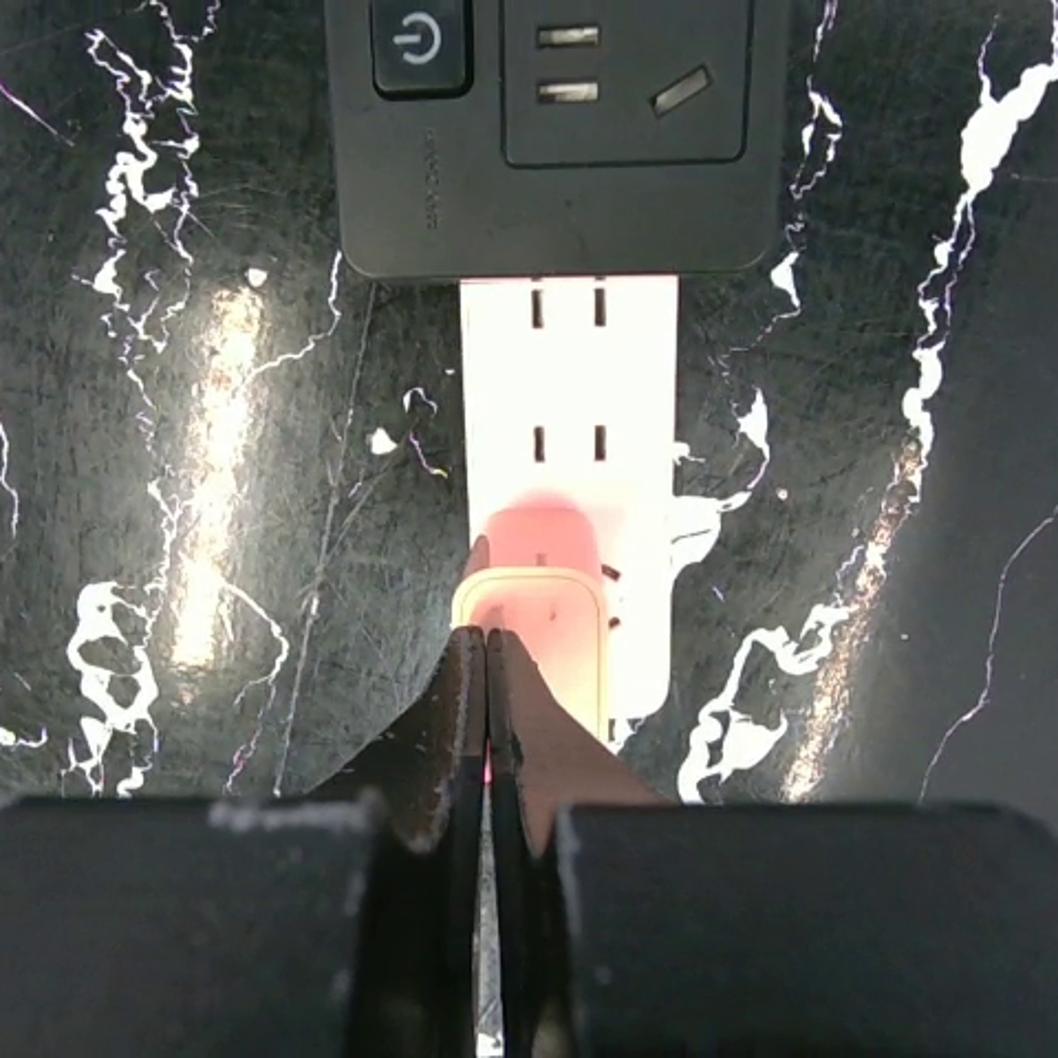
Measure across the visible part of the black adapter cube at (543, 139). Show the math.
Actual size ≈ 5.8 cm
Opposite edges: (336, 139), (781, 139)
Size in pixels = 781 − 336 = 445 px
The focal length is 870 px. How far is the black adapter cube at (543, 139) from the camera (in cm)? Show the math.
Depth = focal length × actual size ÷ size in pixels = 870 × 5.8 ÷ 445 = 11.3 cm
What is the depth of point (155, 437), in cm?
21.7
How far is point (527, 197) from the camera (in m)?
0.114
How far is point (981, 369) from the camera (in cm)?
20.0
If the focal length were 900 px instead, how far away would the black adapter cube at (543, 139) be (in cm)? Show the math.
Depth = focal length × actual size ÷ size in pixels = 900 × 5.8 ÷ 445 = 11.7 cm
